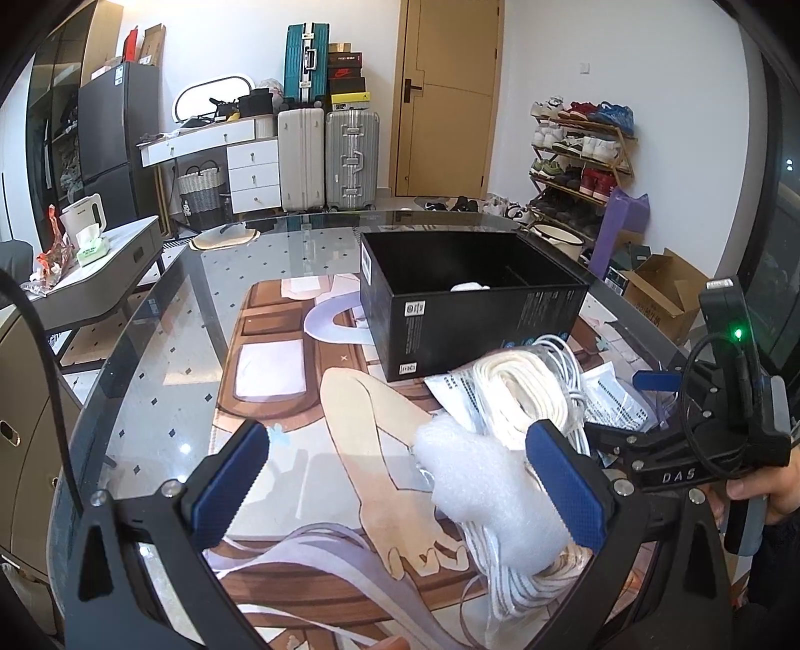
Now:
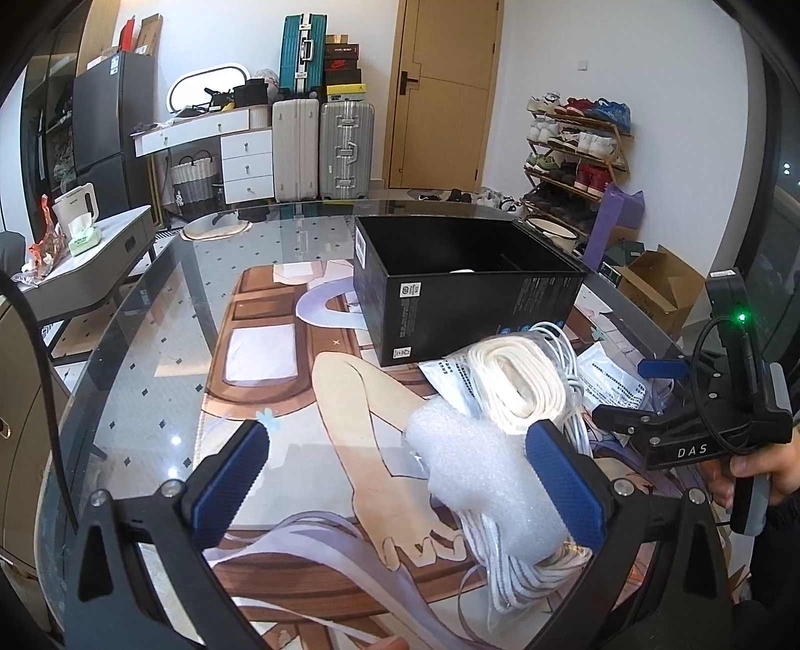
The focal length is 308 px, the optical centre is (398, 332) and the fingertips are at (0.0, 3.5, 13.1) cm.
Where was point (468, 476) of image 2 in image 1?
[468, 490]
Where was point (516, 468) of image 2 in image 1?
[516, 485]
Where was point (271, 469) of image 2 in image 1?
[281, 482]
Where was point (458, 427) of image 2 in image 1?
[462, 443]
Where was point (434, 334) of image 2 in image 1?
[439, 350]
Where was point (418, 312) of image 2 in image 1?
[423, 329]
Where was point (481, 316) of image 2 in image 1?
[486, 331]
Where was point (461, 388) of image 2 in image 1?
[466, 403]
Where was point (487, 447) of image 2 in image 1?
[489, 463]
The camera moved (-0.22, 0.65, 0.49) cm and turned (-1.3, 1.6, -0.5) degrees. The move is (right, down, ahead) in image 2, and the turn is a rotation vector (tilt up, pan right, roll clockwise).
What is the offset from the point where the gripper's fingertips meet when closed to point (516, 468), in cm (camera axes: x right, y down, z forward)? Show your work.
In image 1: (516, 485)
Lens distortion: too large to triangulate
Estimated depth ≈ 12.2 cm
Right of the camera ≈ 5.3 cm
Down from the camera ≈ 6.1 cm
Offset = (right, down, depth) - fingertips = (5.3, 6.1, 12.2) - (0.0, 3.5, 13.1) = (5.3, 2.6, -0.9) cm
Would closing now pinch that exact spot? no
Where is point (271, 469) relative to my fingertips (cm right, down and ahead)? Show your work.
In image 1: (281, 482)
Lens distortion: too large to triangulate
Estimated depth ≈ 15.0 cm
Right of the camera ≈ -7.1 cm
Down from the camera ≈ 7.7 cm
Offset = (right, down, depth) - fingertips = (-7.1, 7.7, 15.0) - (0.0, 3.5, 13.1) = (-7.1, 4.2, 1.9) cm
Would closing now pinch that exact spot? no
